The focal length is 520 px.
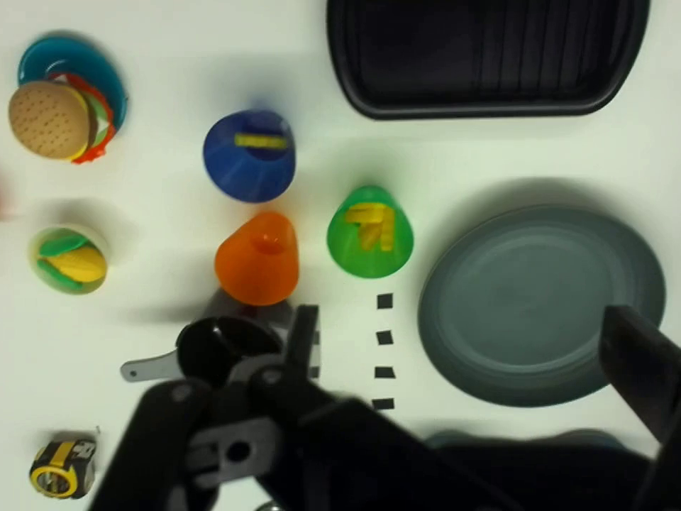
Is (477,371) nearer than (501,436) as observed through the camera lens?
Yes

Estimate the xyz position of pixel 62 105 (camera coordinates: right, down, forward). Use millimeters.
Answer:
(-230, -124, 439)

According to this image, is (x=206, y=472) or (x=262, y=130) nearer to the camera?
(x=206, y=472)

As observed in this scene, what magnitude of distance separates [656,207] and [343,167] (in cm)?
31.0

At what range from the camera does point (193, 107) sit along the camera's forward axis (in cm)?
49.1

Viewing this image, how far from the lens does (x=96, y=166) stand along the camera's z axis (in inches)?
20.74

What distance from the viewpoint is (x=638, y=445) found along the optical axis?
65.5cm

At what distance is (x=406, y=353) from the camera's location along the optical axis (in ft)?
2.003

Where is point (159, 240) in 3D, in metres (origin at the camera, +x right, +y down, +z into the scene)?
(-0.193, -0.016, 0.563)

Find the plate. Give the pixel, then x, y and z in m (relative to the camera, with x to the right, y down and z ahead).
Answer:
[531,311], at (0.212, 0.062, 0.570)

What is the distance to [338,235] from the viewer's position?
1.611 feet

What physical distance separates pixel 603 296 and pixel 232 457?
0.536 meters

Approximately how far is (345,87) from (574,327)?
365 millimetres

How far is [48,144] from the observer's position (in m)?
0.450

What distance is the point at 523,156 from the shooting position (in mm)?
489

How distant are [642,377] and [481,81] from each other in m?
0.379

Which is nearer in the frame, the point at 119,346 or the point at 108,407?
the point at 119,346

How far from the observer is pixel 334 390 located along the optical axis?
64.5cm
